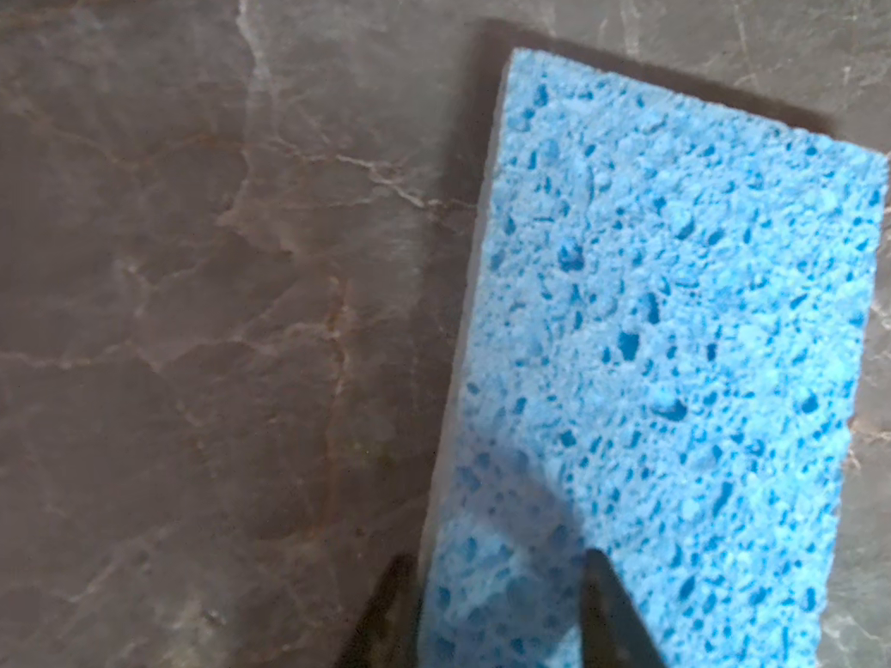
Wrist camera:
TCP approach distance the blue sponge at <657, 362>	1.9 centimeters
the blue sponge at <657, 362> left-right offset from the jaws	right by 2.7 centimeters
